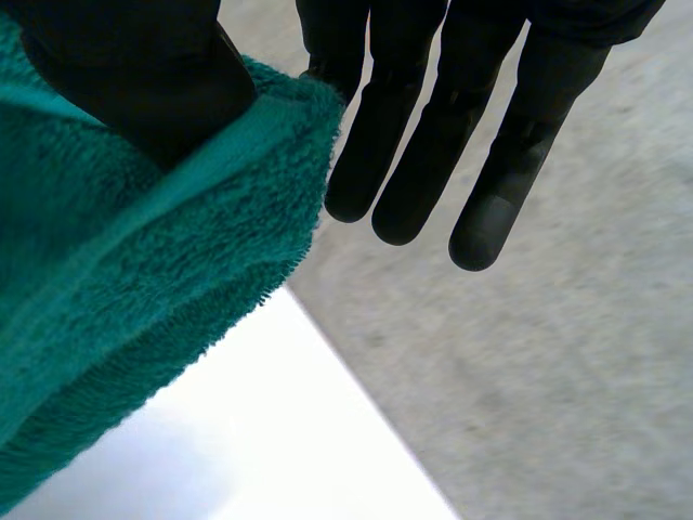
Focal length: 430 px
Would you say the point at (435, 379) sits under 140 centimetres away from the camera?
Yes.
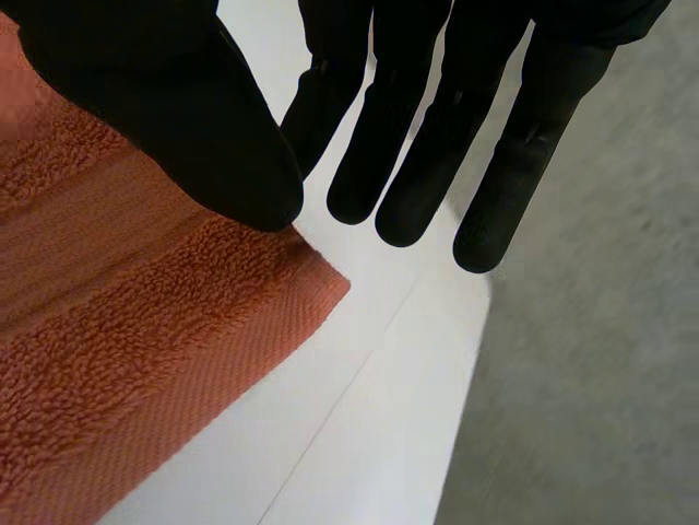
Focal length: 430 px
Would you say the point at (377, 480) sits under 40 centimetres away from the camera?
Yes.
